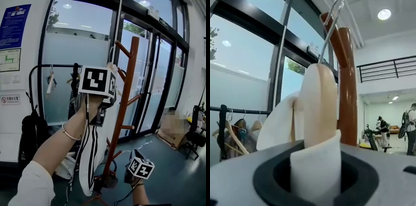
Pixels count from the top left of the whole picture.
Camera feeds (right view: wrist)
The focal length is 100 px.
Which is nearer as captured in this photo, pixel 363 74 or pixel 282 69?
pixel 282 69

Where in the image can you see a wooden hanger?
(319,98)

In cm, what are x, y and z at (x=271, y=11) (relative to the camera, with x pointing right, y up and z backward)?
(-61.6, 134.7, -107.9)

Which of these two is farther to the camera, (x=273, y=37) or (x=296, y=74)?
(x=296, y=74)

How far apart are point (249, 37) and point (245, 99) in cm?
73.5

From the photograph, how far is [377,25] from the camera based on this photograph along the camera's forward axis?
3401 millimetres

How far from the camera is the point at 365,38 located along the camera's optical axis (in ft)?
13.48

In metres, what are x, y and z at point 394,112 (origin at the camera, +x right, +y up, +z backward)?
(4.856, -0.687, -5.165)

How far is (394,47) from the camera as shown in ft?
11.09

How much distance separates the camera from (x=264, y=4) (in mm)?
965

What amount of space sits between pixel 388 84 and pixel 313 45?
3532 millimetres

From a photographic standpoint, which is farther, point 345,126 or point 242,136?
point 242,136

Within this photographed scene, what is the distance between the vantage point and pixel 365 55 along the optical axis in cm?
417.5

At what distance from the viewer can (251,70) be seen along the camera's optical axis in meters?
0.97

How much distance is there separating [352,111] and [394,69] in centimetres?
484.3

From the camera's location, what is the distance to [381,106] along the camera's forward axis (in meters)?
5.62

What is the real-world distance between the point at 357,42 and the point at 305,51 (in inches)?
153.68

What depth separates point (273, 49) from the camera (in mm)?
1199
